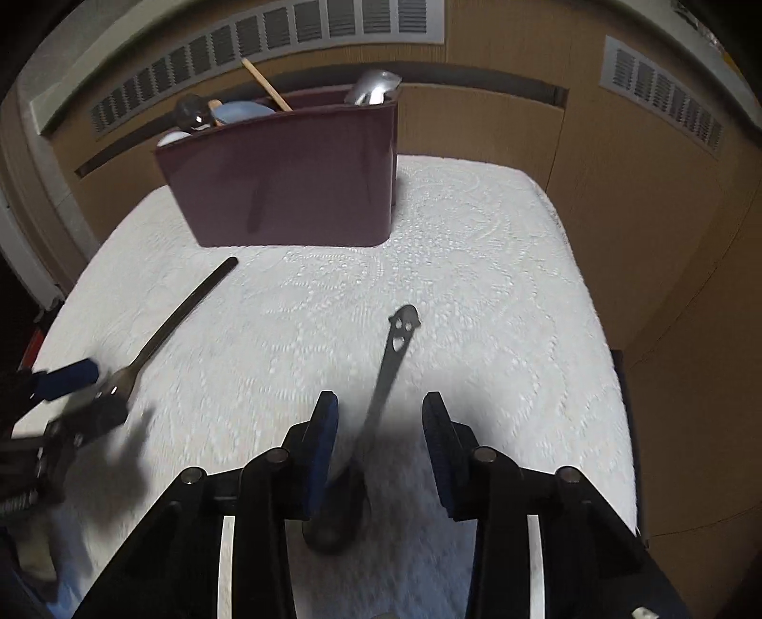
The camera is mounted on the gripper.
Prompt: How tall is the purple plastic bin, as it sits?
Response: 10.0 centimeters.

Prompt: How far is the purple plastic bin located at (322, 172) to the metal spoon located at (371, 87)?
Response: 8.6 centimeters.

